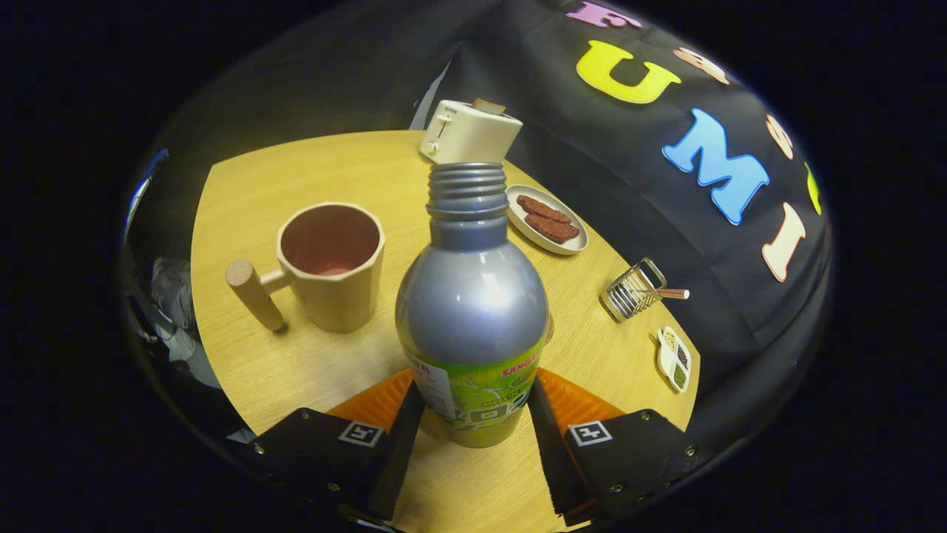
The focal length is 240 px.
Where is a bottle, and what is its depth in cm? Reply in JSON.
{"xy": [471, 306], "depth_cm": 7.5}
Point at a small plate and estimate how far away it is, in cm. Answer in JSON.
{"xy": [577, 243], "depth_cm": 43.9}
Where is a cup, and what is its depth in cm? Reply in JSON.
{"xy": [330, 237], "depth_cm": 19.6}
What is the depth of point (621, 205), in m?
0.574
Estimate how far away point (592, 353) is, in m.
0.288
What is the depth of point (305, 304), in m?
0.160
